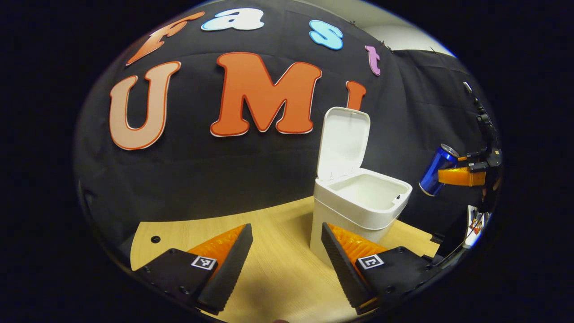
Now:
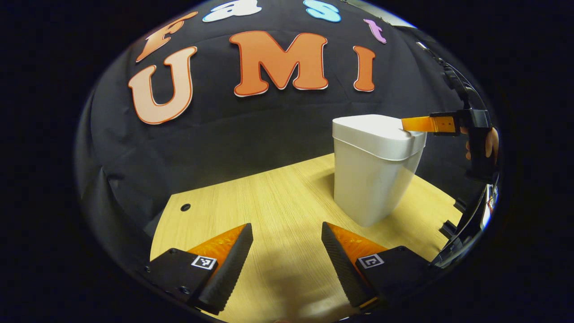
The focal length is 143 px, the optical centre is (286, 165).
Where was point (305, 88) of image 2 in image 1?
[288, 132]
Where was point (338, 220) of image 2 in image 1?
[311, 271]
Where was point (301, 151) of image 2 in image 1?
[275, 197]
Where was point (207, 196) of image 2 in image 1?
[177, 231]
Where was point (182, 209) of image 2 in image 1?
[152, 240]
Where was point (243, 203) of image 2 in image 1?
hidden
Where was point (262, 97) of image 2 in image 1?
[240, 139]
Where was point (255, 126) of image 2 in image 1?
[228, 170]
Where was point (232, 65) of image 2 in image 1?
[212, 95]
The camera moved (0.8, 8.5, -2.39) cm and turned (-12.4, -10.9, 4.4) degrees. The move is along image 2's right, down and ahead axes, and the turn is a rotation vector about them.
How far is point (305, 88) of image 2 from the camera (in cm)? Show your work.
Same point in image 1: (288, 132)
Lens distortion: too large to triangulate
Depth ≈ 44.4 cm
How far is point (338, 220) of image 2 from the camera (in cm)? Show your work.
Same point in image 1: (311, 271)
Lens distortion: too large to triangulate
Depth ≈ 37.4 cm
